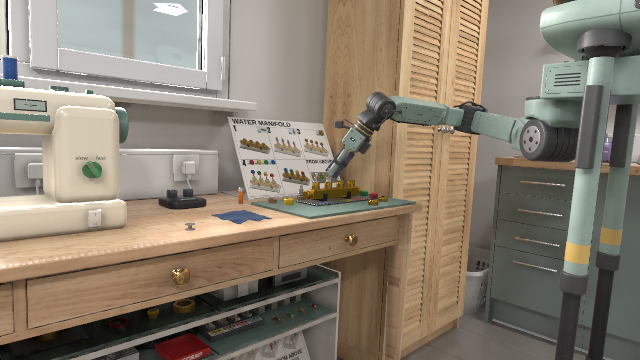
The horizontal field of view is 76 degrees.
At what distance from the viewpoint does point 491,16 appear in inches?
107.40

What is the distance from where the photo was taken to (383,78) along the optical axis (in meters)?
1.602

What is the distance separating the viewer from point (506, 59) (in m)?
2.670

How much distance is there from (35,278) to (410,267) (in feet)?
4.561

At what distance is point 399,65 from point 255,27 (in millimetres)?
564

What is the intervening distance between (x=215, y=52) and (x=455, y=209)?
1.295 metres

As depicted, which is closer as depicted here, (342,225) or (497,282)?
(342,225)

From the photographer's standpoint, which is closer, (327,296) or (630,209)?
(327,296)

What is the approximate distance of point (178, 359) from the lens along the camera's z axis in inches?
44.81

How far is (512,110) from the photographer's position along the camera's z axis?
265.6cm

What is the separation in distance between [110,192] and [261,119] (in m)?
0.716

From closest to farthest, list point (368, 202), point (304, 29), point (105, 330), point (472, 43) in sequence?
point (105, 330), point (368, 202), point (304, 29), point (472, 43)

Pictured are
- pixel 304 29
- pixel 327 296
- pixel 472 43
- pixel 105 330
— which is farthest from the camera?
pixel 472 43

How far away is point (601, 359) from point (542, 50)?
6.552 ft

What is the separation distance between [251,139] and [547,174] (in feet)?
4.821

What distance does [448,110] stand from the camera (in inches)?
52.08

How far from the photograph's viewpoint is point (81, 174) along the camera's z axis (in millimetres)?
804

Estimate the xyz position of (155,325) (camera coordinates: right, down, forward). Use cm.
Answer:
(-43.7, 38.6, 109.3)

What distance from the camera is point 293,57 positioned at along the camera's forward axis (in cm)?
170.7

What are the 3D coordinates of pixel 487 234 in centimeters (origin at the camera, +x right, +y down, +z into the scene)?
(114.2, 37.2, 280.5)

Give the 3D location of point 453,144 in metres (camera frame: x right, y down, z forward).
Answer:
(0.616, -0.164, 1.900)

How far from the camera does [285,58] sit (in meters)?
1.678

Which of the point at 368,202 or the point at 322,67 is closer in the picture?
the point at 368,202
